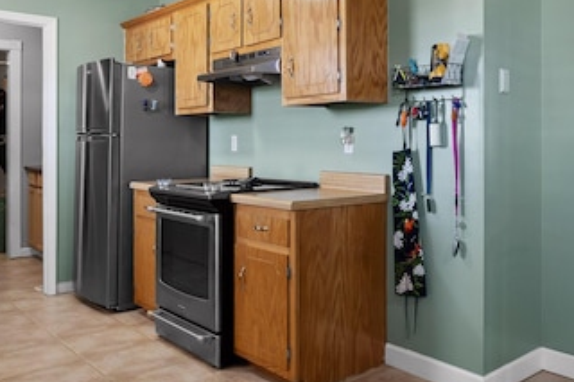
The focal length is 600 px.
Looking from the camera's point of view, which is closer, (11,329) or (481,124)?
(481,124)

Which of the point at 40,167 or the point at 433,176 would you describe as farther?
the point at 40,167

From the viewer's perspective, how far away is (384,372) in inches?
121

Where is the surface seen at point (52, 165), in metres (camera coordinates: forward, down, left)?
(4.86, -0.21, 1.77)

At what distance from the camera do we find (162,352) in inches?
139

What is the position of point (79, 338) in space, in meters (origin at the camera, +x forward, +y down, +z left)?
(3.81, 0.86, 1.20)

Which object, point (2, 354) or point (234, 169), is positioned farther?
point (234, 169)

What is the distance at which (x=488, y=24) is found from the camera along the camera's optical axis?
260cm

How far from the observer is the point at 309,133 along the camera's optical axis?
3.62 m

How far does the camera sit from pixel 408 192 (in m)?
2.92

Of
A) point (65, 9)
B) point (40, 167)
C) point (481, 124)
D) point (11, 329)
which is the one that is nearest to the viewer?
point (481, 124)

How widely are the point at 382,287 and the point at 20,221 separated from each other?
15.3 feet

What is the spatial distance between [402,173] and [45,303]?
9.79 feet

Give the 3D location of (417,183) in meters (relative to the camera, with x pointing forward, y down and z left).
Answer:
(2.94, -0.04, -0.66)

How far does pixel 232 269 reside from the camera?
3.18 m

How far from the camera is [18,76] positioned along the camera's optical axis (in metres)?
6.54

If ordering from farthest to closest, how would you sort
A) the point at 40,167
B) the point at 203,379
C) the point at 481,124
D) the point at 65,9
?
the point at 40,167, the point at 65,9, the point at 203,379, the point at 481,124

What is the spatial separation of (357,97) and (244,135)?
1.51 m

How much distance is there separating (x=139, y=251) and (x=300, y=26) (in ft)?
6.77

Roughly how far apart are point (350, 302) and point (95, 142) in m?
2.37

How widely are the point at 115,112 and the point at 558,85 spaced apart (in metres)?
2.91

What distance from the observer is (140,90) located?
14.2 ft

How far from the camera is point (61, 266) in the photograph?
16.1 ft
